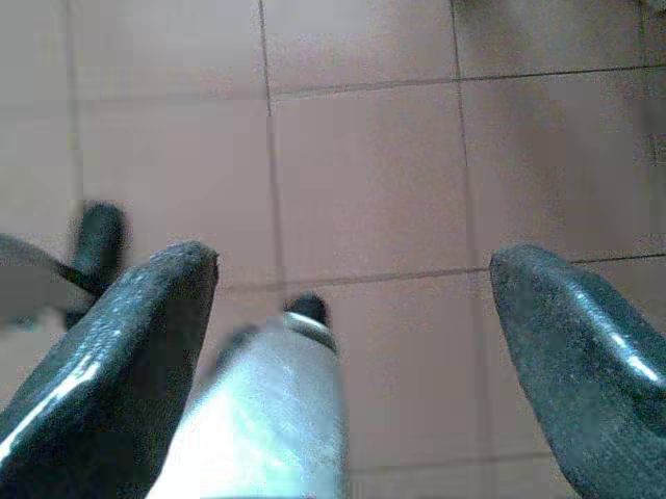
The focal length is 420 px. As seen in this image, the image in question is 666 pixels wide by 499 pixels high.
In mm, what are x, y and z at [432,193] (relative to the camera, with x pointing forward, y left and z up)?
(649, -152, 78)

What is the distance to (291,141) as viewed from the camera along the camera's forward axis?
2.118ft

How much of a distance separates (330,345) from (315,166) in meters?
0.461

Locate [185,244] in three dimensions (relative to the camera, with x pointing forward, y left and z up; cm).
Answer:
(8.8, 3.1, 0.0)

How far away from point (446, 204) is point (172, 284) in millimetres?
616

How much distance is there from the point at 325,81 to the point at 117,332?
64.1 cm

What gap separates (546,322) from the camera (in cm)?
7.5

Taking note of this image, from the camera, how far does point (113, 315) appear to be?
0.210 ft

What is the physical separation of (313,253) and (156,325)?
583 millimetres

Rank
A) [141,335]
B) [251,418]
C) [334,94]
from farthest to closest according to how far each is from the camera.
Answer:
1. [334,94]
2. [251,418]
3. [141,335]

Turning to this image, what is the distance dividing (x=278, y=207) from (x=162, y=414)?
0.590 metres

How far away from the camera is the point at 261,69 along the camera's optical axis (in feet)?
2.128

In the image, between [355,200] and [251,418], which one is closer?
[251,418]

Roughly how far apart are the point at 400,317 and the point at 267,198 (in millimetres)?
274

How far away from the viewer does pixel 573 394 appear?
0.069m

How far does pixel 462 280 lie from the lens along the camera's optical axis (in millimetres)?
651

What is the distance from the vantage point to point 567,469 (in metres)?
0.071

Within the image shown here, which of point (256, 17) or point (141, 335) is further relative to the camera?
point (256, 17)

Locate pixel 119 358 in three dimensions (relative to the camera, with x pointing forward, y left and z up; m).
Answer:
(0.059, 0.030, -0.016)

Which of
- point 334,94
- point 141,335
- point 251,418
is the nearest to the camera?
point 141,335

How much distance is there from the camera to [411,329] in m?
0.648

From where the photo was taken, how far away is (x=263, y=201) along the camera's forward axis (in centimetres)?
65.1

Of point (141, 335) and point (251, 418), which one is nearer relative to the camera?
point (141, 335)
